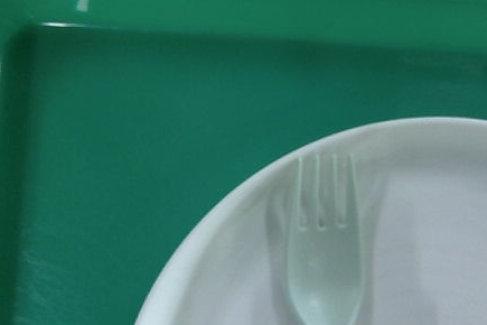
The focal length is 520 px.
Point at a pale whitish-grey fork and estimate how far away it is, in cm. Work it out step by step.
Position in the image: (325, 262)
Endpoints: (287, 270), (363, 270)
Apparent span = 363 − 287 = 76 px
True span ≈ 2.4 cm
Depth = focal length × true span / apparent span = 520 × 2.4 / 76 = 16.4 cm
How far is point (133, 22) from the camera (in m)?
0.168
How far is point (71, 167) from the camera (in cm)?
17.1
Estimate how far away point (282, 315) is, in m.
0.161
